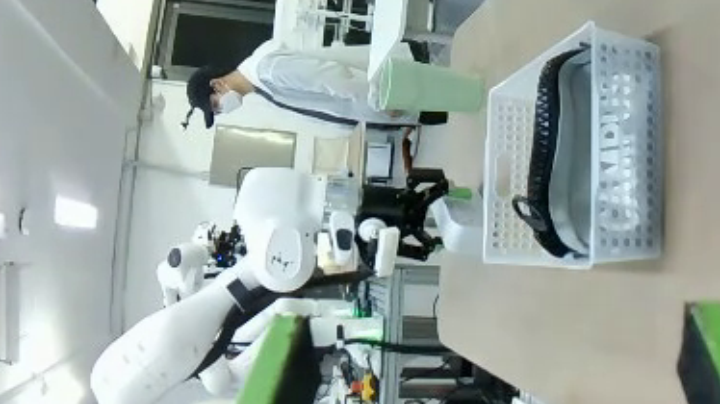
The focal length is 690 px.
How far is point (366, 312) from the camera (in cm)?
242.6
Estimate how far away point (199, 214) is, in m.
4.812
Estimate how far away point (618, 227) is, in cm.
56.6
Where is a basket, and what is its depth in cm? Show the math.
Pixel: (624, 181)
Endpoints: (573, 35), (573, 268)
Size in the image = 268 - 35 = 233 px
Real size: about 21.2 cm
Distance = focal length * real size / size in the image = 690 * 21.2 / 233 = 62.8 cm
